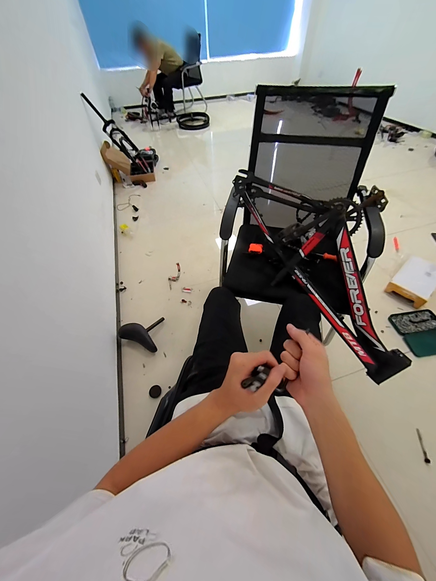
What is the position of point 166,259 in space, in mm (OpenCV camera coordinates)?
(-372, -225, 1570)

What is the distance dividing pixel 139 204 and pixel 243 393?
217.6 centimetres

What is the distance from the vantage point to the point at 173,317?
127.1cm

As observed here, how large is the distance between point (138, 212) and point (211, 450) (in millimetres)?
1989

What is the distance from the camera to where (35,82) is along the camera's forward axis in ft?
4.17

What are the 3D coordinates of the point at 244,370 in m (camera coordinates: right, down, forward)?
(0.040, 0.121, 0.330)

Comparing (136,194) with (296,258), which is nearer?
(296,258)

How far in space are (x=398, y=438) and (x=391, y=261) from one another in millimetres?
1080

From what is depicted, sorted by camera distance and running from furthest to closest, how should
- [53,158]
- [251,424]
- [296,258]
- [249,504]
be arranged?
[53,158]
[296,258]
[251,424]
[249,504]

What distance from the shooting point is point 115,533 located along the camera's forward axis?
221 millimetres

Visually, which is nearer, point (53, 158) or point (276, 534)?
point (276, 534)

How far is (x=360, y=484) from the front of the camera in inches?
11.56

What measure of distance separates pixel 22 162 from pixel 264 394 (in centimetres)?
142.2

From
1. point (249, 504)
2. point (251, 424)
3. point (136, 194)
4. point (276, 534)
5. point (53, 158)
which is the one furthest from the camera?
point (136, 194)

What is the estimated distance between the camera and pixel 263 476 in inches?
12.84

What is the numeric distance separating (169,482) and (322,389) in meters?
0.25

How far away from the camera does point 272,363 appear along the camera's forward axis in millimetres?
333

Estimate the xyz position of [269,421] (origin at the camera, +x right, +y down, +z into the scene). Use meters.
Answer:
(0.095, 0.242, 0.402)

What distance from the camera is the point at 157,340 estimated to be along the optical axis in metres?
1.19

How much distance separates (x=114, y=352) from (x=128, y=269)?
0.65 m

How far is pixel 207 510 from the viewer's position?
0.838 ft

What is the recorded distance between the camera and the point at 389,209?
74.88 inches

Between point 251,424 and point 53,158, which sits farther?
point 53,158
